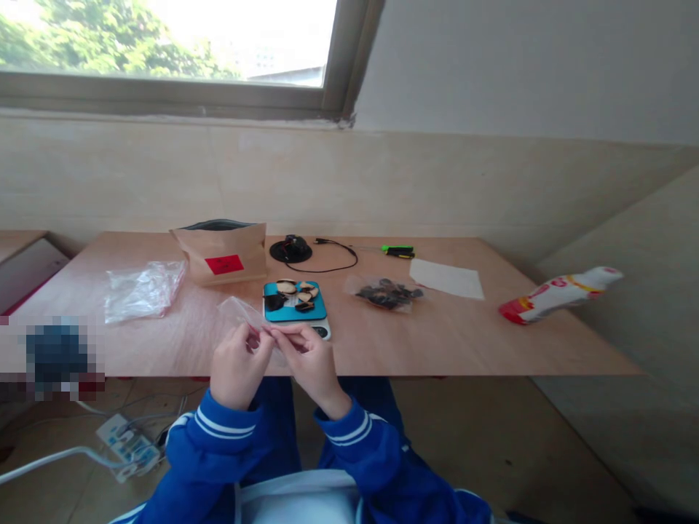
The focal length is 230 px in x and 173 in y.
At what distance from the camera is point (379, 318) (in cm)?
54.2

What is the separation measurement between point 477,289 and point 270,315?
0.537 metres

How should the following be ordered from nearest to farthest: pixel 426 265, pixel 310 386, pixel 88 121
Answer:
pixel 310 386, pixel 88 121, pixel 426 265

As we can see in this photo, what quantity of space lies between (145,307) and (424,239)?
81.8 cm

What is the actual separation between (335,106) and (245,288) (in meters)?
0.553

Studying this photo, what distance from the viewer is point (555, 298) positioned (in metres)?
0.542

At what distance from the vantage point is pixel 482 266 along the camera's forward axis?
0.780 m

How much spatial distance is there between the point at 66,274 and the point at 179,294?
31.2 cm

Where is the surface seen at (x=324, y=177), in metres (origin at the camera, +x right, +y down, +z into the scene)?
(-0.067, -0.288, 0.600)

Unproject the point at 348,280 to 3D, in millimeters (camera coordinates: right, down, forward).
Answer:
(-7, 63, 610)

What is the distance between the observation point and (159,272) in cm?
46.0

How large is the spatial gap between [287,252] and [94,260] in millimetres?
530

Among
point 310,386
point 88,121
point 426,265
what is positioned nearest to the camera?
point 310,386

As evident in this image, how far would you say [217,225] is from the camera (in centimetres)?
38.2

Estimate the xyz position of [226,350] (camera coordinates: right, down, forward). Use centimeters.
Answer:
(-14.4, 14.1, 24.8)

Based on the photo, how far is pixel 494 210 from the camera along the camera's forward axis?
32.37 inches

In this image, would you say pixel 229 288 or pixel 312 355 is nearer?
pixel 312 355

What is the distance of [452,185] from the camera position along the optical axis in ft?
2.331

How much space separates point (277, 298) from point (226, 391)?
25.6 cm

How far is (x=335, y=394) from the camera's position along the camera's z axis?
0.274 metres

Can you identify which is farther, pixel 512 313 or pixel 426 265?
pixel 426 265

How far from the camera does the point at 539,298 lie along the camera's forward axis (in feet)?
1.849

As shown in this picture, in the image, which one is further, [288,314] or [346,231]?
[346,231]
